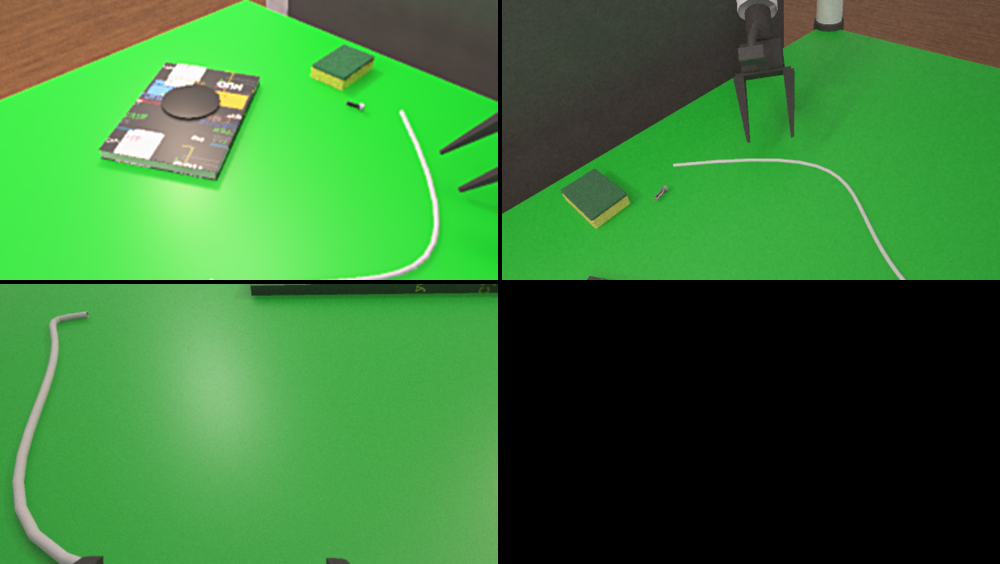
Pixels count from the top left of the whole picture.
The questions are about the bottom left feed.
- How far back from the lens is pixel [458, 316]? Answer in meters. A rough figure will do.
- The camera is 0.29 m from pixel [458, 316].
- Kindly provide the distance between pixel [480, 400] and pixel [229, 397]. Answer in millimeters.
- Just about 148 mm.
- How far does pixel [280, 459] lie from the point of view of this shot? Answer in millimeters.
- That's 206 mm.
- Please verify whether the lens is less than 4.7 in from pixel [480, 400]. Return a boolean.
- false
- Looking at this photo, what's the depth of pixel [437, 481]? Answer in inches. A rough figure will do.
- Roughly 7 in from the viewpoint.
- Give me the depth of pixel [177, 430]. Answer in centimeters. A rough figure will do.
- 23 cm.
